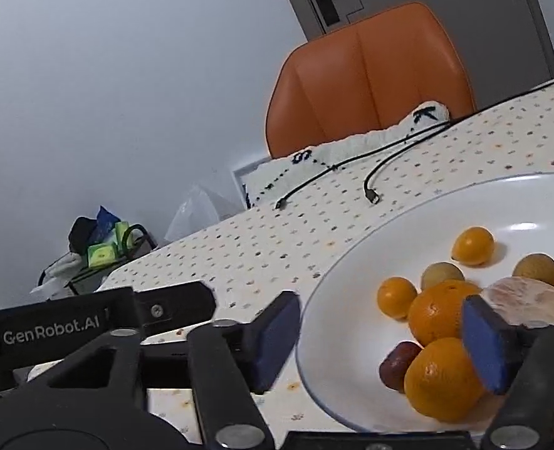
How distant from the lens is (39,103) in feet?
6.251

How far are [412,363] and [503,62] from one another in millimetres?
1710

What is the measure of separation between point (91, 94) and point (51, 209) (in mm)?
631

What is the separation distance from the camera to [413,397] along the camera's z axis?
18.3 centimetres

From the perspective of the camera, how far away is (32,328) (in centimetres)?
13.6

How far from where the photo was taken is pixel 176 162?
6.327 feet

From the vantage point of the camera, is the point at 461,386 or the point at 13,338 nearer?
the point at 13,338

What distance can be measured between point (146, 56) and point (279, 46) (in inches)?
21.63

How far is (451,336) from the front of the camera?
0.678 feet

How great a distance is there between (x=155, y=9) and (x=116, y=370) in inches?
73.48

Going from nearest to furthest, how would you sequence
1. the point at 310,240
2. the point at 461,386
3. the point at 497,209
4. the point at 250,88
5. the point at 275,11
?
the point at 461,386
the point at 497,209
the point at 310,240
the point at 275,11
the point at 250,88

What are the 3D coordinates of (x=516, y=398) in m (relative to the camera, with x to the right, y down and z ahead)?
(0.036, 0.029, 0.064)

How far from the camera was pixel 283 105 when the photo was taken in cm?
100.9

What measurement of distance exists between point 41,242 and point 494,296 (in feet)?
8.001

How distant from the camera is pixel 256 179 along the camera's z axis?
3.342 feet

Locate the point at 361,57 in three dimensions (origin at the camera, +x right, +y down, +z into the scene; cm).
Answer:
(17.2, -35.4, 94.0)

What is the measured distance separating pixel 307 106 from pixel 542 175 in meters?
0.779

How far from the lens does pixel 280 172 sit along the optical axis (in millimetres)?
969

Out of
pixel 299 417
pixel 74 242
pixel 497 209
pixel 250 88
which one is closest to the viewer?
pixel 299 417

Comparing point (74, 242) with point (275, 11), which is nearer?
point (275, 11)

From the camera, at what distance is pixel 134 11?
1.686 metres

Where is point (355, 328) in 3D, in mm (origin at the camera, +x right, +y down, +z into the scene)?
(45, 62, 273)
